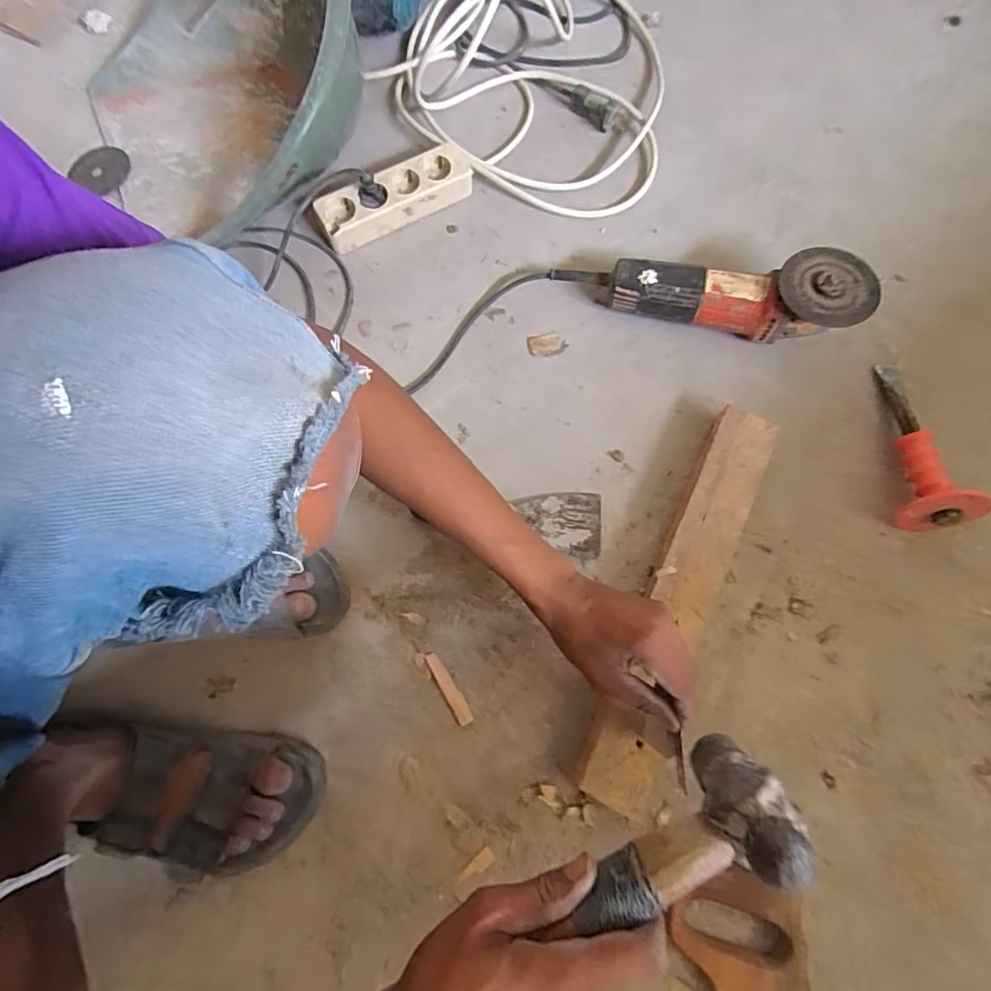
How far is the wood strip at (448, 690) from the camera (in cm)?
51.6
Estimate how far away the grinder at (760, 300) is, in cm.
59.9
